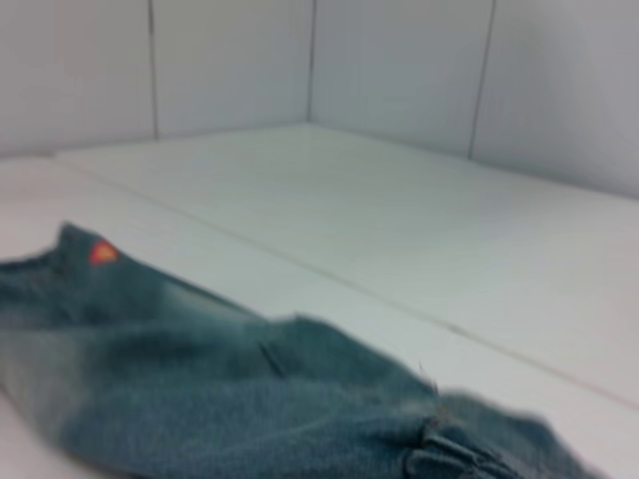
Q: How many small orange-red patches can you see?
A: Just one
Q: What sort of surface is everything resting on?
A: It's a plain white, flat surface with a thin seam running across it.
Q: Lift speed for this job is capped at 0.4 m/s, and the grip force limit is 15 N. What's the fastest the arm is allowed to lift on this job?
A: The lift speed is capped at 0.4 m/s.
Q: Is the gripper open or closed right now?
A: I can't tell, because no gripper fingers are visible in the photo.
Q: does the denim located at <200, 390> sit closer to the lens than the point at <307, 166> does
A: Yes.
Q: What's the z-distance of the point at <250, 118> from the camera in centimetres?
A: 117.7 centimetres.
